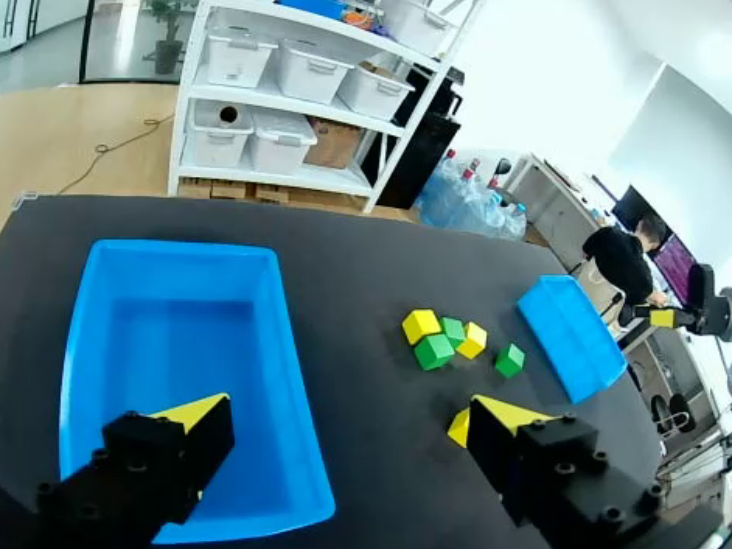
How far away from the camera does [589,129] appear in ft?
7.862

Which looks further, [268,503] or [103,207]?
[103,207]

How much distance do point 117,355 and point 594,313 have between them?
0.755 m

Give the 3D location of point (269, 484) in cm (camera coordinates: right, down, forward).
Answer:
(-7.5, 16.7, 21.4)

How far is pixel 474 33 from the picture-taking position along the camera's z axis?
1.614 m

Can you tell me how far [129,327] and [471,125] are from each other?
7.899 feet

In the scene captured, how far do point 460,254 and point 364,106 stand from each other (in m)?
1.120

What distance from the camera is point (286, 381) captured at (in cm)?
22.8

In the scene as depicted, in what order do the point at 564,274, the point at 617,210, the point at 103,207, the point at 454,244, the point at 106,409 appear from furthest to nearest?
the point at 617,210 → the point at 564,274 → the point at 454,244 → the point at 103,207 → the point at 106,409

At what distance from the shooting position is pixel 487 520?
0.256 meters

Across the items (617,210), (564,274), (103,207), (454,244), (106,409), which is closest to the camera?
(106,409)

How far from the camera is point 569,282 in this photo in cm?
58.7

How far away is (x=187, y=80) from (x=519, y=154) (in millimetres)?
2489

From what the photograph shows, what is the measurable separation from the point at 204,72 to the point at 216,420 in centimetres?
154.4

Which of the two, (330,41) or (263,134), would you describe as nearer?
(263,134)

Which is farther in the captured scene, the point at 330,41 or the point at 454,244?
the point at 330,41

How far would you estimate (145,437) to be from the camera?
0.058 meters

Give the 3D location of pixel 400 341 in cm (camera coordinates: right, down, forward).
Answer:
(4.1, 7.9, 38.0)

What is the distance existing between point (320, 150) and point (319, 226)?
1355 mm

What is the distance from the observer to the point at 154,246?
237 millimetres

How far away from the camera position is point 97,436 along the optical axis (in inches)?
6.36

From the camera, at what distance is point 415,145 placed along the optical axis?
5.775 ft

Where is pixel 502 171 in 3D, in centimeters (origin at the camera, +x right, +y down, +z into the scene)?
(98.9, -73.7, 213.4)
